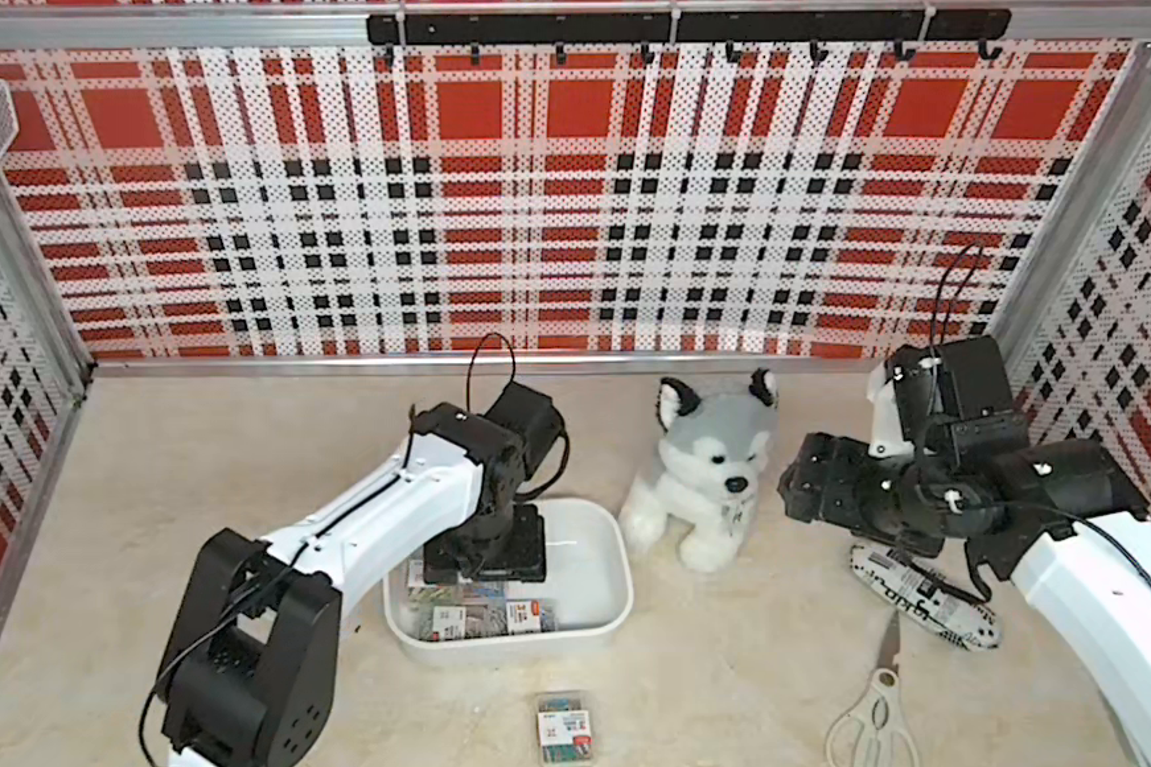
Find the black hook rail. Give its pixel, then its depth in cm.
(731, 32), 91.2 cm
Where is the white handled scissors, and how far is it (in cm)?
(880, 726), 92.3 cm
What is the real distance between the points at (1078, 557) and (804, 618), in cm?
51.9
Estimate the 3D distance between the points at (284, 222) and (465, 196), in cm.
21.5
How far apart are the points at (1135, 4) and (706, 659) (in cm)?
74.5
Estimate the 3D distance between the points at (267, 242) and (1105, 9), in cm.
89.2
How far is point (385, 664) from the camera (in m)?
0.968
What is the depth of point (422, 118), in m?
1.022
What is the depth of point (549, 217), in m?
1.135
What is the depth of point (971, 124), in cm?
102.8
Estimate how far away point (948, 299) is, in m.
1.214
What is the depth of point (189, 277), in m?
1.186
